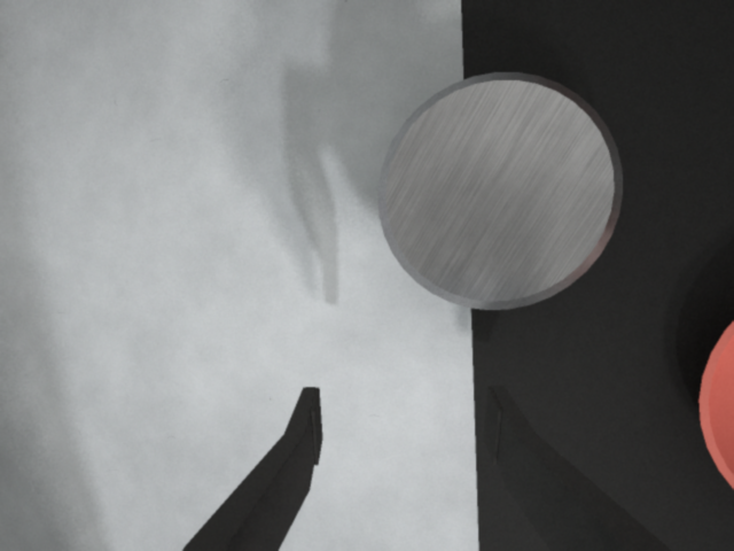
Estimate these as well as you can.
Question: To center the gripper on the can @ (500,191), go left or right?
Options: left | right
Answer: right

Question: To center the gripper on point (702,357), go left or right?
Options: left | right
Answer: right

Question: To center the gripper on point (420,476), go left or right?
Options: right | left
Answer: right

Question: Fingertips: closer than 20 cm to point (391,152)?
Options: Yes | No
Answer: Yes

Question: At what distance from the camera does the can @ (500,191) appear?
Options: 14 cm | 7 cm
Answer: 14 cm

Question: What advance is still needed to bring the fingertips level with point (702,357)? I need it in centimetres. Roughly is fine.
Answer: 2 cm

